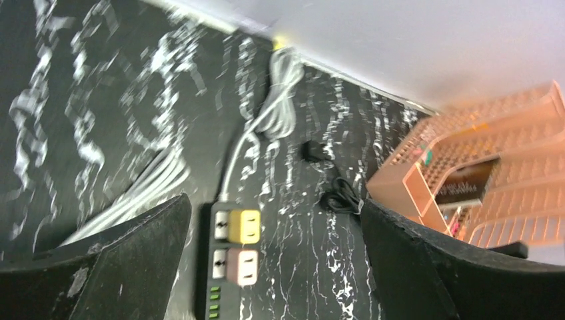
From the fingertips, the distance to the yellow plug at <244, 220> comes to 21 cm.
Lining my fingers up with the socket strip at <218, 291> takes a sideways move of 7 cm to the left.
From the viewpoint of this photo, the socket strip at <218, 291> is 37 cm away.
